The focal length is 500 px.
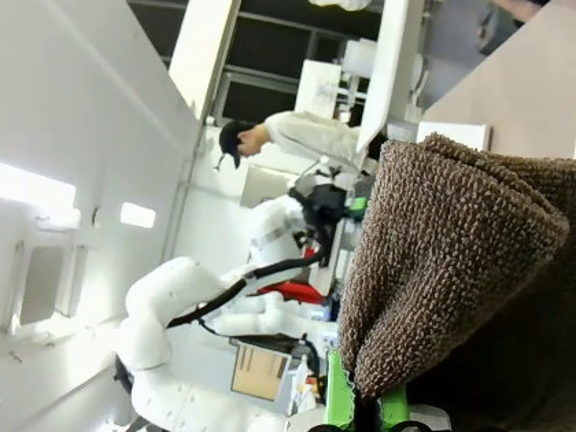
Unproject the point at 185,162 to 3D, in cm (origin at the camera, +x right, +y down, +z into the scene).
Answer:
(-125.7, -66.6, 607.6)

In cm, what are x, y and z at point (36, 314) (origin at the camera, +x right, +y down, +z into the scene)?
(-159.1, 61.8, 285.5)

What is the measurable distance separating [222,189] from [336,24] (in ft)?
8.739

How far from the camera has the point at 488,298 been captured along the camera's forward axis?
0.101m

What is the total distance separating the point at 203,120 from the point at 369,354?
6.212 metres

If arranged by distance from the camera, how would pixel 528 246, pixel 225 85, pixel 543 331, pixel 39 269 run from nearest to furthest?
pixel 528 246 → pixel 543 331 → pixel 39 269 → pixel 225 85

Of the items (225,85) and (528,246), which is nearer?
(528,246)

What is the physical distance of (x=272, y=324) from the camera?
2402 mm

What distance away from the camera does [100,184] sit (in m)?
3.662

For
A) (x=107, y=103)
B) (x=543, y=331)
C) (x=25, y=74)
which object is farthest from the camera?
(x=107, y=103)

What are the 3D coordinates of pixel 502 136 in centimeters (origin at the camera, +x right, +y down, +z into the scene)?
(29.8, -11.2, 64.8)

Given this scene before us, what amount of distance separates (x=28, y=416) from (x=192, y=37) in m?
4.648

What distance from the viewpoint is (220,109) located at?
6333 mm

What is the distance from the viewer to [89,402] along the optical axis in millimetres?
4064

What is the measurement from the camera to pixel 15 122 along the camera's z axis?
232.3 cm

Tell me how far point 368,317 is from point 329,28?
671.6 centimetres

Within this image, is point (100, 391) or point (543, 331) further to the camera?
point (100, 391)

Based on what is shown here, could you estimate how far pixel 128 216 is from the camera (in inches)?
173.32

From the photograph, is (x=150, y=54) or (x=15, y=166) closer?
(x=15, y=166)

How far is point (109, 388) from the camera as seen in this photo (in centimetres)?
457.4

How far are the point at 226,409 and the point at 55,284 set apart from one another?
8.573 feet

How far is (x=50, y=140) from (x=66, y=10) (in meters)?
0.784

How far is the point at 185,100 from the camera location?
18.262 feet
